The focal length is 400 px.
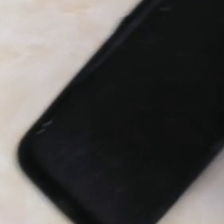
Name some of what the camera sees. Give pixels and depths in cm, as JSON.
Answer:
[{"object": "black phone", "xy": [165, 91], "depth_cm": 19.1}]

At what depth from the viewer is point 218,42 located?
0.19 metres

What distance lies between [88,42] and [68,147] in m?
0.06

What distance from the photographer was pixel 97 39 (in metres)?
0.21

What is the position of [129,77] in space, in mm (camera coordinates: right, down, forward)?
(8, -17, 195)

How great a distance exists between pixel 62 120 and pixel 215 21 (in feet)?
0.30

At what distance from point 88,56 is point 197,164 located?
0.08 m

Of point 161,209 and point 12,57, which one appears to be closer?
point 161,209

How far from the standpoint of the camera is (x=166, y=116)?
0.19 m

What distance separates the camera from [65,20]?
0.701 ft

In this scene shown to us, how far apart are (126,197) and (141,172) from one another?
13mm

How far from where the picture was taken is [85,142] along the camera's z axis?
0.629ft

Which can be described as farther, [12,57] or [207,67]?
[12,57]

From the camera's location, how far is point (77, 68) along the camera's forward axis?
207 mm

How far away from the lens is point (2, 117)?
0.684 feet

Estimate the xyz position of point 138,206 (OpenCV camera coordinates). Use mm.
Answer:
(12, 44, 180)

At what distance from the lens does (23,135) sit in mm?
204
